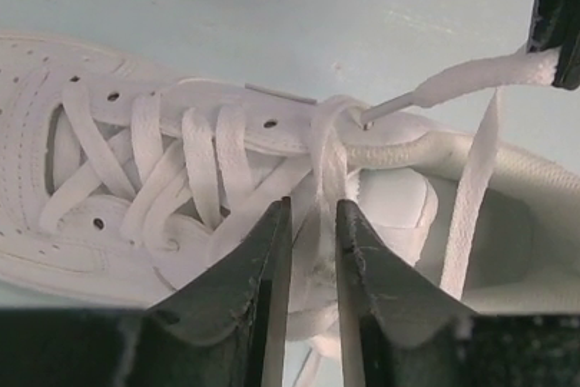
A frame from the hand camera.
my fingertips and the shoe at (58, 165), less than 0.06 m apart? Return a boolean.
false
